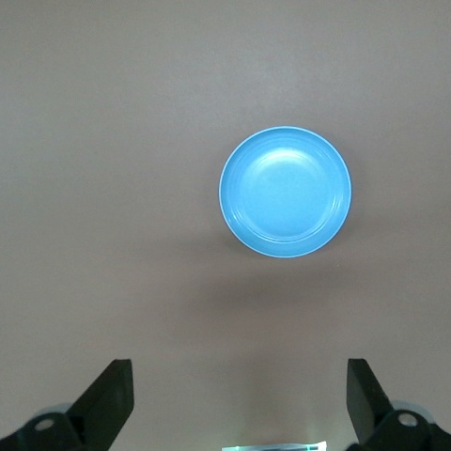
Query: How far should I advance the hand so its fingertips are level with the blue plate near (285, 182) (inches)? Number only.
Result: 16.0
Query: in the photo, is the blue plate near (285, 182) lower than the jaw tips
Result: no
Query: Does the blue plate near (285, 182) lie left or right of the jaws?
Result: right
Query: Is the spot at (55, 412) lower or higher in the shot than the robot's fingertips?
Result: lower
